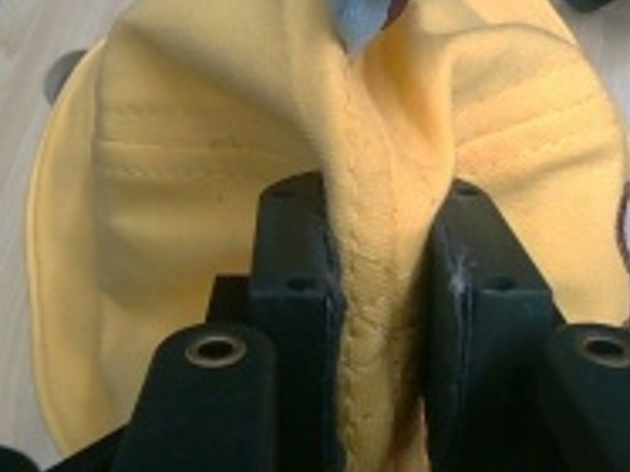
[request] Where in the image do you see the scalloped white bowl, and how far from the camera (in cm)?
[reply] Not in this picture.
[request] Give me the range from the camera to the spot at pixel (315,399). Give it in cm. Just the number.
[reply] 8.1
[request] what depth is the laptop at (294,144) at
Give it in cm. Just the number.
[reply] Laptop not found.
[request] yellow fabric visible?
[reply] Yep.
